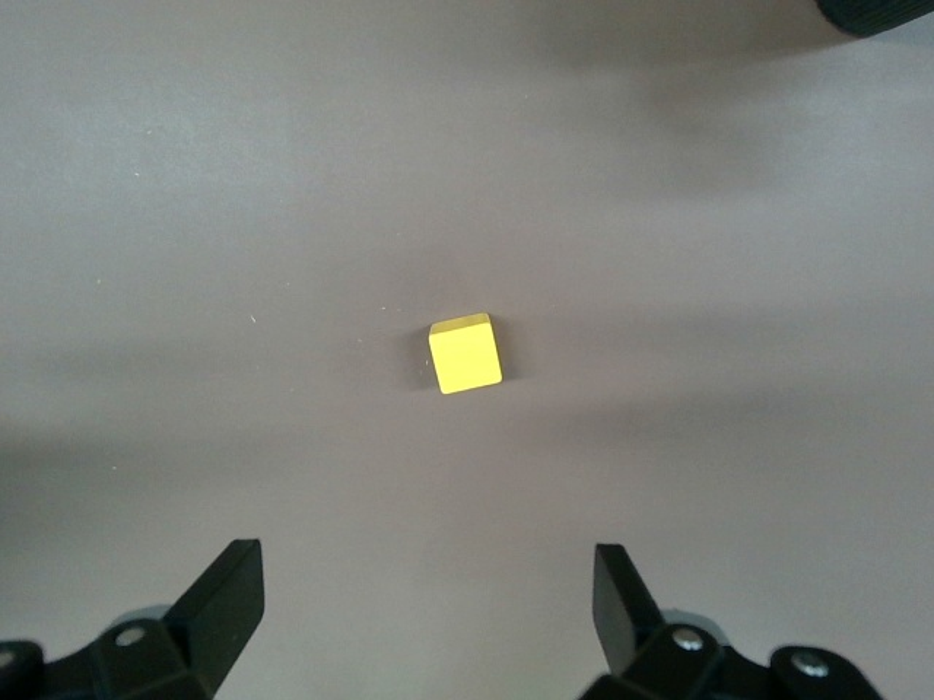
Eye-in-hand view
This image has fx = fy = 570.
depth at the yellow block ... 43.6 cm.
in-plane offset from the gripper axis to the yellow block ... 0.7 cm to the right, 3.6 cm up.
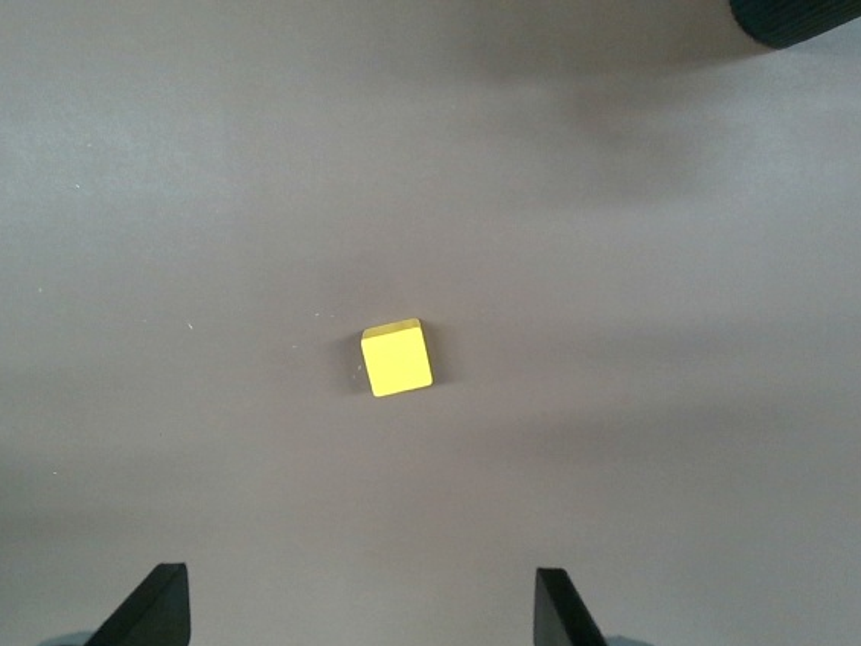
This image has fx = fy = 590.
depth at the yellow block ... 47.1 cm.
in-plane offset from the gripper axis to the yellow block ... 0.4 cm to the right, 3.8 cm up.
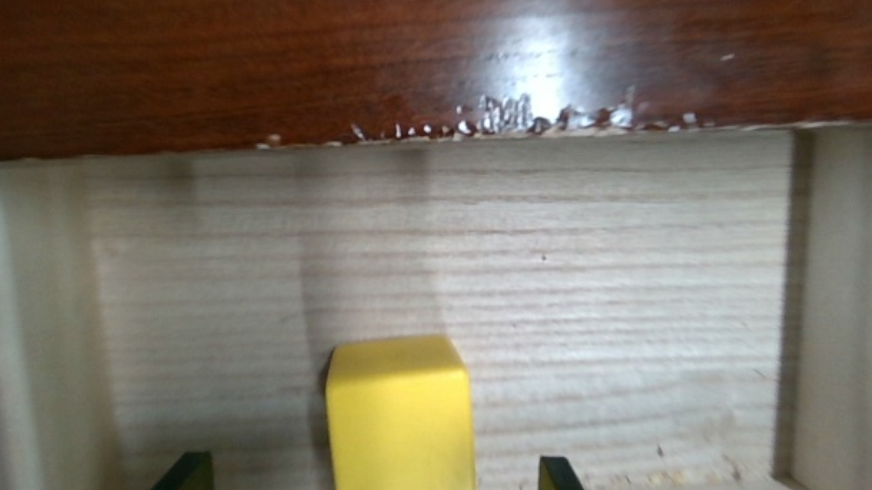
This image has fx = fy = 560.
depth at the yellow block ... 18.7 cm.
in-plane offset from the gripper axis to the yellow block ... 0.4 cm to the right, 1.5 cm up.
